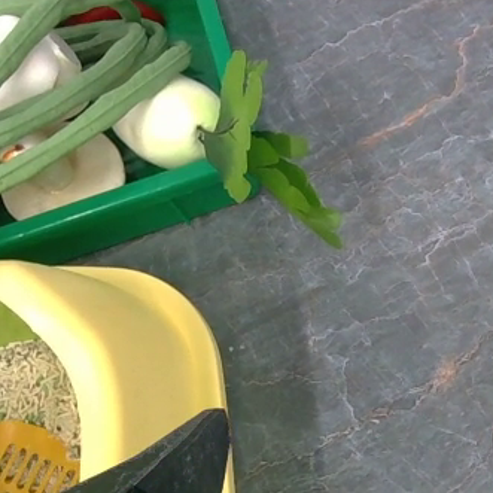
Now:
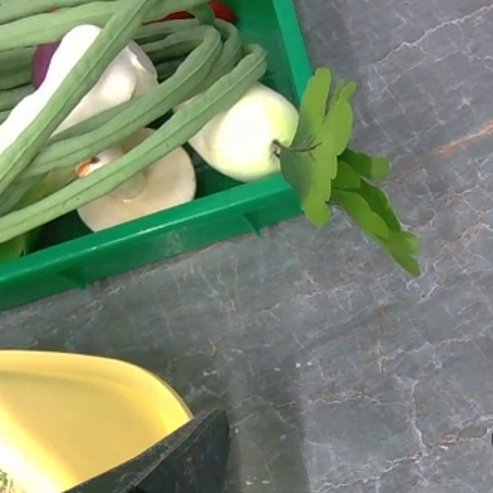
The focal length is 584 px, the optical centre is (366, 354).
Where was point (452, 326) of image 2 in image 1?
[379, 305]
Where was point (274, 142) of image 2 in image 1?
[198, 127]
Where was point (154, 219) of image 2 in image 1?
[81, 205]
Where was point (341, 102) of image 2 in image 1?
[253, 76]
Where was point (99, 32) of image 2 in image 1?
[18, 20]
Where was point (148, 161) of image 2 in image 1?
[72, 145]
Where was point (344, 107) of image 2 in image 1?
[256, 81]
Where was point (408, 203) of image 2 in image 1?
[335, 191]
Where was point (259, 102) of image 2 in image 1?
[183, 91]
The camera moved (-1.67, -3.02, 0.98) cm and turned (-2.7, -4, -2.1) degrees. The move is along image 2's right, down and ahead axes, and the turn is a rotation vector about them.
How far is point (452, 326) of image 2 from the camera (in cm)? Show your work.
Same point in image 1: (379, 305)
Lens distortion: small
With the camera's turn undone = (379, 305) rotated by (2.7, 4, 2.1) degrees = (422, 278)
Shift in y = 278 − 326 = -48 px
Pixels from centre = 278 − 354 = -76 px
Depth = (focal length × move down − pixels from centre × move ahead) ÷ shift = (584 × (-3.02) − (-76) × 0.98) ÷ (-48) = (-1763.68 − (-74.48)) ÷ (-48) = -1689.2 ÷ (-48) = 35.2 cm
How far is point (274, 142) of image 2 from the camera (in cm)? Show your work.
Same point in image 1: (198, 127)
Lens distortion: small
With the camera's turn undone = (198, 127) rotated by (2.7, 4, 2.1) degrees = (247, 94)
Shift in y = 94 − 142 = -48 px
Pixels from centre = 94 − 354 = -260 px
Depth = (focal length × move down − pixels from centre × move ahead) ÷ shift = (584 × (-3.02) − (-260) × 0.98) ÷ (-48) = (-1763.68 − (-254.8)) ÷ (-48) = -1508.88 ÷ (-48) = 31.4 cm
